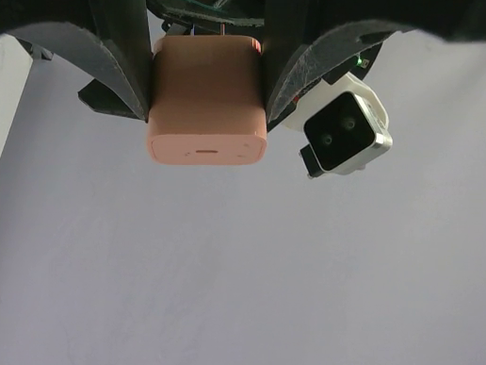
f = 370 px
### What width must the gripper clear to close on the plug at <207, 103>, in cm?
3.6 cm.

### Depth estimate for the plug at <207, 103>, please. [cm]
12.2 cm.

